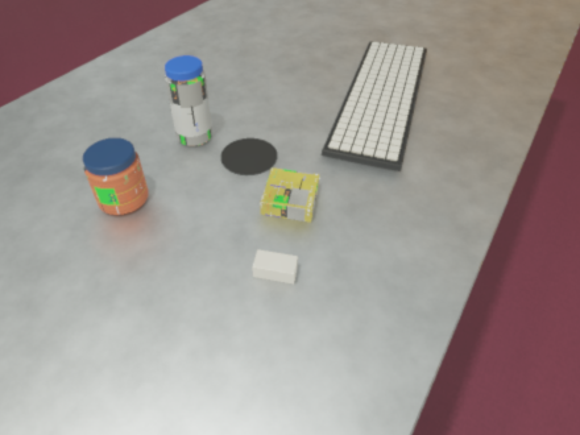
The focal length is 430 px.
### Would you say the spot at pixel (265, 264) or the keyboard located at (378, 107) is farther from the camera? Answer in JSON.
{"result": "keyboard located at (378, 107)"}

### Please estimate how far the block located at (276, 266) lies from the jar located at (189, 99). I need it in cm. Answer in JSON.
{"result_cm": 31.7}

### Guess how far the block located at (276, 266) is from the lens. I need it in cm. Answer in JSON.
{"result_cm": 54.6}

